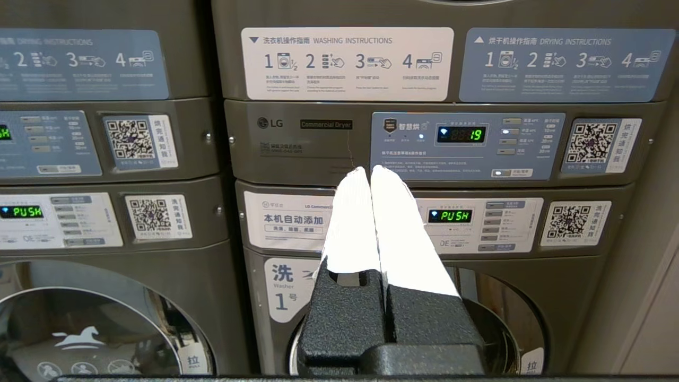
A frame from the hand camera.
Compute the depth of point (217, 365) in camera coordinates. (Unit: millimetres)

around 750 millimetres

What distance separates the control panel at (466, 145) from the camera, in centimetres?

around 51.0 centimetres

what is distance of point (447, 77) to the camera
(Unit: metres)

around 0.472 metres

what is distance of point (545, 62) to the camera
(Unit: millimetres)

around 467 millimetres

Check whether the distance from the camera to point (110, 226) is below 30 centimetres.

no

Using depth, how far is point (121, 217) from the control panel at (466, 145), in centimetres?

around 57.7 centimetres

